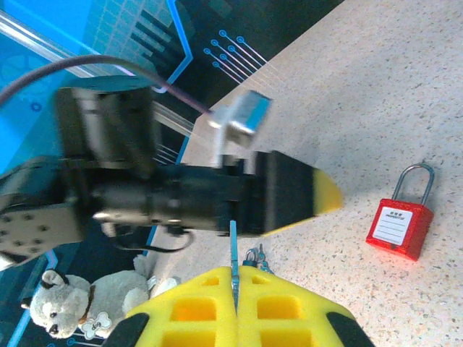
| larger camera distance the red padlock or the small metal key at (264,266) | the small metal key |
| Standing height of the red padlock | 2.1 cm |
